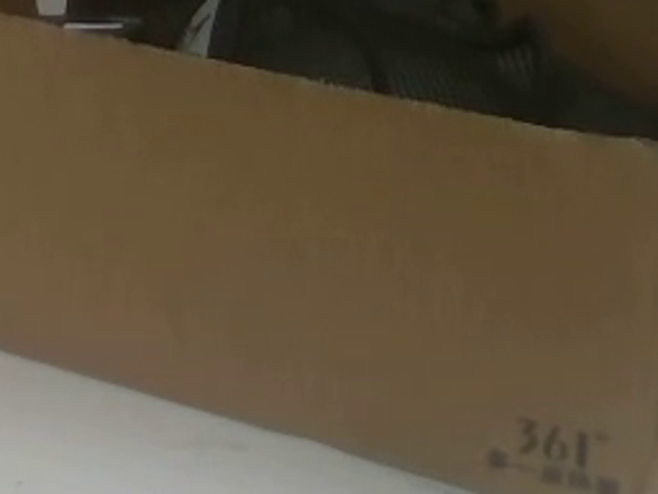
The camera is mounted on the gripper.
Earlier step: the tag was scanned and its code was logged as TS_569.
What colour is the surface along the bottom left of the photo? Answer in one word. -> White
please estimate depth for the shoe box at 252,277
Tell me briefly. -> I'd say 428 millimeters.
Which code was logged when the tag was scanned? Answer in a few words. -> The code was TS_569
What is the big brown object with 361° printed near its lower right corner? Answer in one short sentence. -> It is a cardboard box.
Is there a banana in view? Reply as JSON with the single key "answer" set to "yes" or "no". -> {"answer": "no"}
